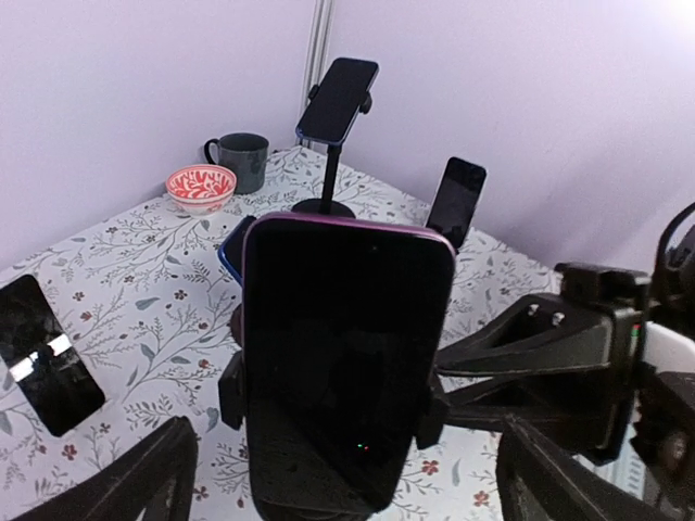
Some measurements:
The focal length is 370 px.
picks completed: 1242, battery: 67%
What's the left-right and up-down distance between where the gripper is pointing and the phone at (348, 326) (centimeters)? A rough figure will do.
Right: 0 cm; up: 1 cm.
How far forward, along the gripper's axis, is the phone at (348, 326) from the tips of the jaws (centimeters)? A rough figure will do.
4 cm.
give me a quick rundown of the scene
Several dark-screened phones are spread around a table with a floral-patterned cover, some lying flat and some propped up on stands. A bowl and a mug sit near the back by a pale wall. A black robot gripper is at the right, and dark gripper fingers show at the bottom edge.
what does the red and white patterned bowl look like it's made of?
It looks like glazed ceramic.
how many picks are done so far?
1242 picks have been completed.
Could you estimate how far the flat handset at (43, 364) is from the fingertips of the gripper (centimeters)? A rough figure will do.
32 cm.
